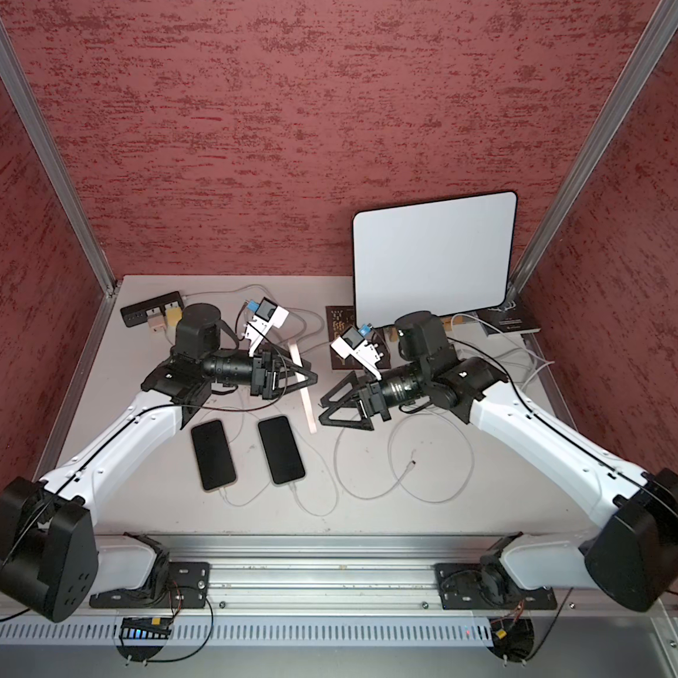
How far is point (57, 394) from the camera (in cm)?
102.3
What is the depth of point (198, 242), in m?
1.159
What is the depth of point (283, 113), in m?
0.888
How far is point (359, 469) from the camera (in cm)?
89.2
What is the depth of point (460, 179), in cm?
101.2
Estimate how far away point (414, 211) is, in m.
0.951
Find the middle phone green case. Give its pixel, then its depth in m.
(280, 444), 0.915 m
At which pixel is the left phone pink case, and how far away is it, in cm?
(210, 442), 92.8 cm
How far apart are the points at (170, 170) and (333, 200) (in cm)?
39.7
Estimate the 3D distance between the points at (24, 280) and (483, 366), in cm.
88.5
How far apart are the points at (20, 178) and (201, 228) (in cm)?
40.7
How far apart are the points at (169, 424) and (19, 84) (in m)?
0.752
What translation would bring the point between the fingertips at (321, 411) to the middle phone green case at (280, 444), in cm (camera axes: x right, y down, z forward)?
-7.3, 12.0, 23.3
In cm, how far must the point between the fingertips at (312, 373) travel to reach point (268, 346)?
8.7
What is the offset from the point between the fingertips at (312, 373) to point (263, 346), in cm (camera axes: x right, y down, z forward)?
-8.1, -4.4, 0.7
